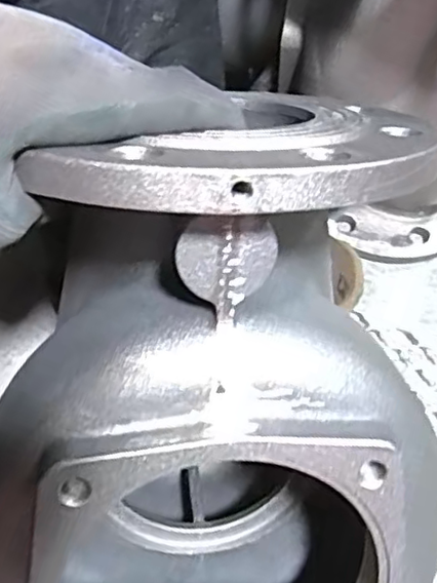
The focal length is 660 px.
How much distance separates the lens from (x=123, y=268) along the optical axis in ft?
1.050

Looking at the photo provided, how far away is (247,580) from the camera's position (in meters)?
0.412

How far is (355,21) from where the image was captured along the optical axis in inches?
14.31

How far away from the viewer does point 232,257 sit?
25.6 cm

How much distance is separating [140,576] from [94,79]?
292 millimetres

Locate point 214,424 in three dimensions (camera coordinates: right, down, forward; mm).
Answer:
(-1, 49, 266)

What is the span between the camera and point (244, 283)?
0.261m

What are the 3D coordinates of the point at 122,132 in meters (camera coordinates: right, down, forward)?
(-0.035, -0.059, 0.237)

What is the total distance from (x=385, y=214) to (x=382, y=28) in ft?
0.883

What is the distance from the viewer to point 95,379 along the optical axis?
0.267 metres

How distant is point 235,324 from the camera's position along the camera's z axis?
27.2 cm

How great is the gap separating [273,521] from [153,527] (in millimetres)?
68

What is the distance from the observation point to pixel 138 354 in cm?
26.8

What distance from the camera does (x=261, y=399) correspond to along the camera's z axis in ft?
0.881

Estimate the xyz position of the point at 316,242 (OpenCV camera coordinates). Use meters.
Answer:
(0.051, -0.026, 0.337)

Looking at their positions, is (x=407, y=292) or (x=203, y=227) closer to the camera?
(x=203, y=227)

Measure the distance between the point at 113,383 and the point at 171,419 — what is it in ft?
0.087

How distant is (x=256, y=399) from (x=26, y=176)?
0.122 meters

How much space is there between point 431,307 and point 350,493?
1.178 feet
